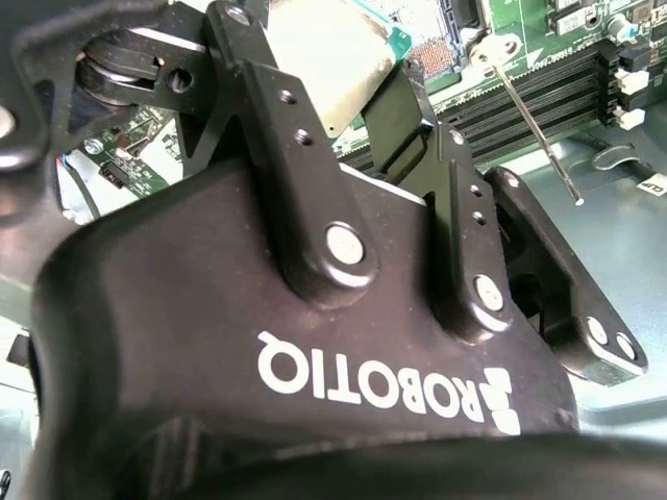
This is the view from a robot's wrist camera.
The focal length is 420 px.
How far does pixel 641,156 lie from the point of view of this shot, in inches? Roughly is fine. 7 in.
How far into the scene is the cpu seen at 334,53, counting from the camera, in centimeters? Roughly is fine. 15 cm.
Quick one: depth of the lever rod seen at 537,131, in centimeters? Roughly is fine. 15 cm.
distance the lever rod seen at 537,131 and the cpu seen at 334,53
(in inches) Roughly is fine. 3 in.
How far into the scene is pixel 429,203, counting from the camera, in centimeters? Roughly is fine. 11 cm.
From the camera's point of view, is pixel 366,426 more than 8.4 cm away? No.
